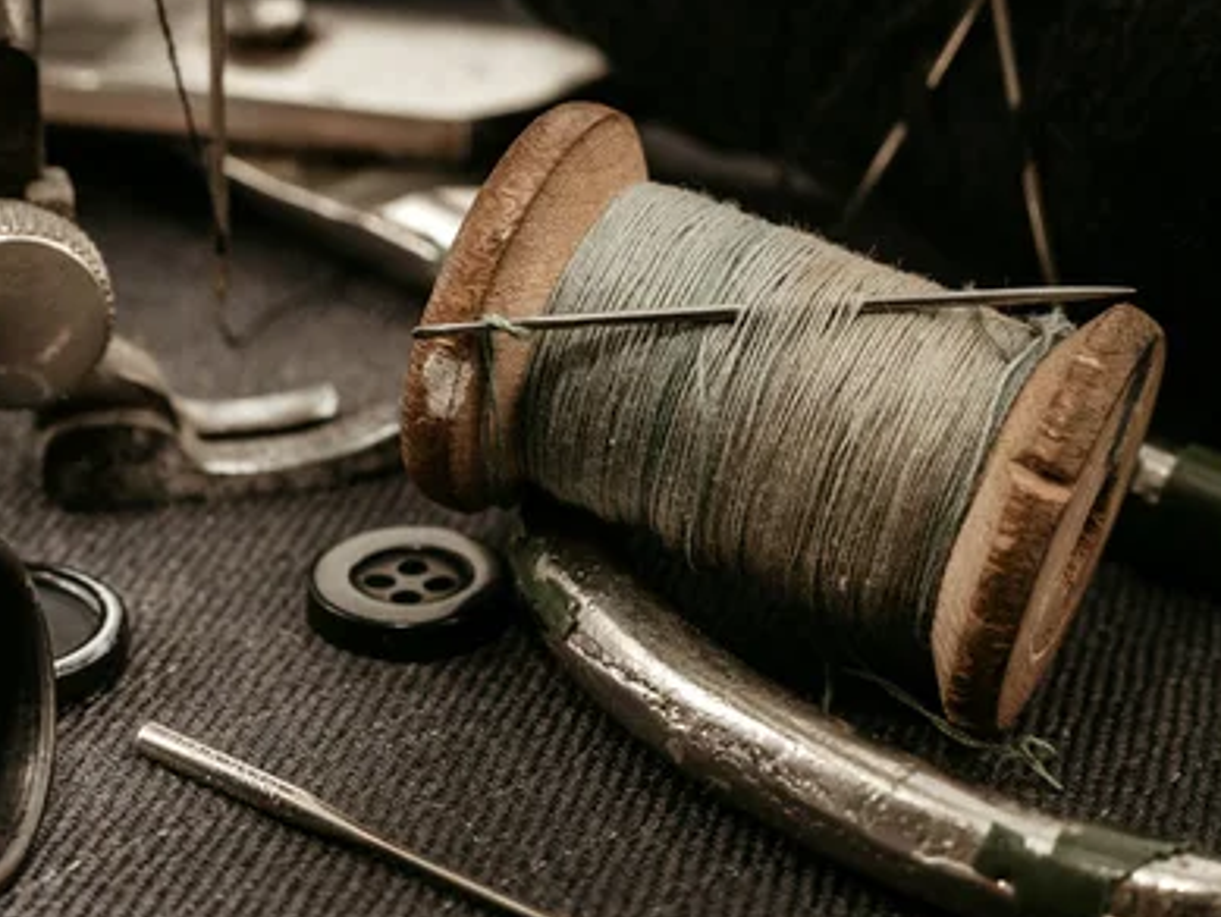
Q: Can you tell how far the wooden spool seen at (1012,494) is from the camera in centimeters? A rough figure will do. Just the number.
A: 16
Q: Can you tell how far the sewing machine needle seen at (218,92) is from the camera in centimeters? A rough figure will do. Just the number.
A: 20
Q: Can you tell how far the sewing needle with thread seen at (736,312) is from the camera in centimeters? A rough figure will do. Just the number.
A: 17
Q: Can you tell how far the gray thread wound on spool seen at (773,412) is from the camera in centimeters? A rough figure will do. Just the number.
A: 17
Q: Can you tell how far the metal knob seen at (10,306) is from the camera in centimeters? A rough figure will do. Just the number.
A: 18
